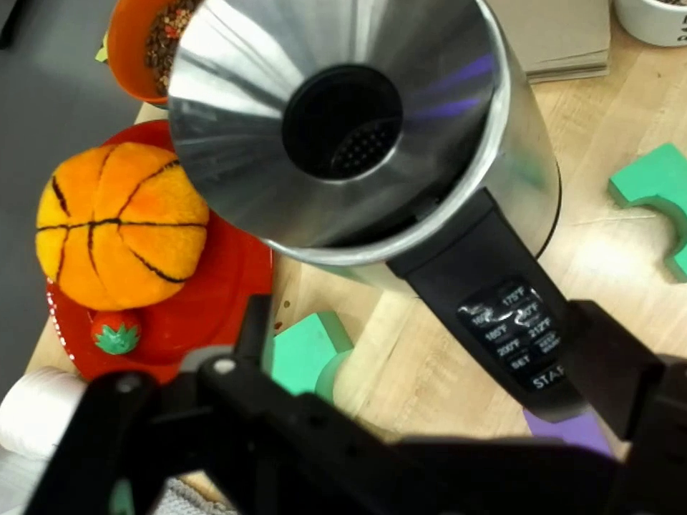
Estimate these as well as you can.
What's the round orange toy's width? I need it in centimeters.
13.0

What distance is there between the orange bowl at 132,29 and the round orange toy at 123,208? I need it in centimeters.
17.7

